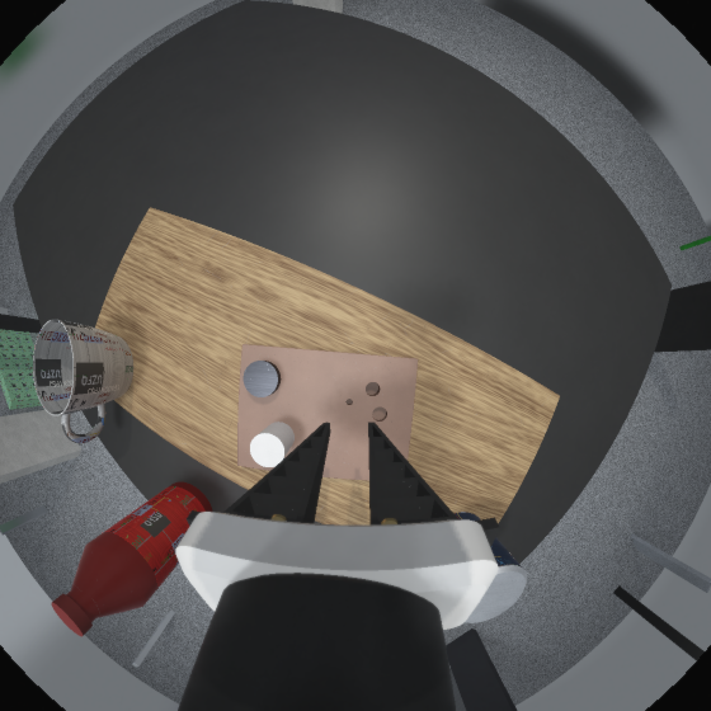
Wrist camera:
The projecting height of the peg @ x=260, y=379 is 0.012 metres.
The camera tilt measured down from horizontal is 88 degrees.
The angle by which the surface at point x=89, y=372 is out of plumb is 2 degrees.
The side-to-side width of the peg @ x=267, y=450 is 0.028 metres.
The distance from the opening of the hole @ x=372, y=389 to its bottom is 0.013 metres.
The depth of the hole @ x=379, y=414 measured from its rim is 0.007 metres.
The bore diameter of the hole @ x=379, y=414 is 0.014 metres.
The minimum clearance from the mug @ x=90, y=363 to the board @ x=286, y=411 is 0.144 metres.
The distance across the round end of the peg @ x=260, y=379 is 0.032 metres.
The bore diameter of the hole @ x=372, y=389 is 0.013 metres.
